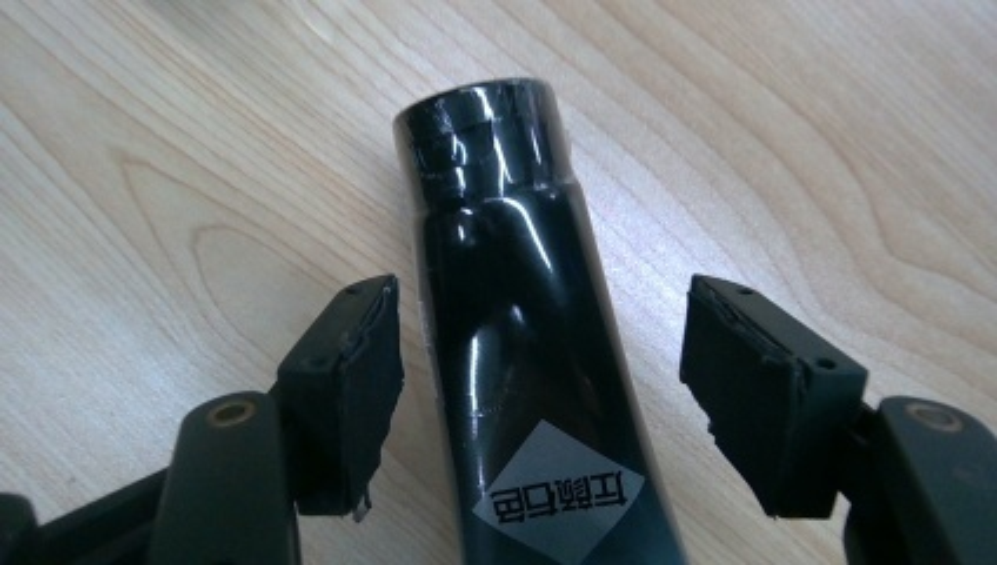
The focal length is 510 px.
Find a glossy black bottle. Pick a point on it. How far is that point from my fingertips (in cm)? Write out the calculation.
Where the fingertips would meet: pixel (538, 311), depth ≈ 11.2 cm
Glossy black bottle: pixel (563, 502), depth ≈ 11.1 cm
Forward = object depth - fingertip depth = 11.1 - 11.2 = -0.1 cm
Right of the fingertips ≈ 0.5 cm
Down from the fingertips ≈ 4.2 cm
Distance = sqrt(forward^2 + right^2 + down^2) = sqrt((-0.1)^2 + 0.5^2 + 4.2^2) = 4.2 cm
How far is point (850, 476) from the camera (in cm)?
6.8
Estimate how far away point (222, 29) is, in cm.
14.1
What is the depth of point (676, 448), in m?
0.14
